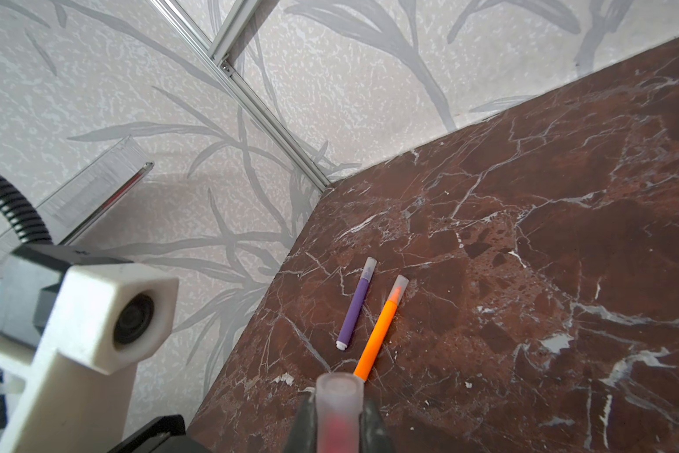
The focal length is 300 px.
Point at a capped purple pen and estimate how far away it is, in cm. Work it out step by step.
Position in the image: (355, 310)
Opposite edges: (340, 350), (373, 258)
Size in pixels = √((373 - 340)² + (350 - 258)²) = 98 px
Physical size ≈ 13.6 cm
Distance = focal length · physical size / size in pixels = 300 · 13.6 / 98 = 41.6 cm
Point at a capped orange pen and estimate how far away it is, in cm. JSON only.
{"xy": [379, 328], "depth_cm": 35.7}
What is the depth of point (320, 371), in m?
0.397
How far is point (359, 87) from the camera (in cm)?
60.6
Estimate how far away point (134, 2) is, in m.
0.611
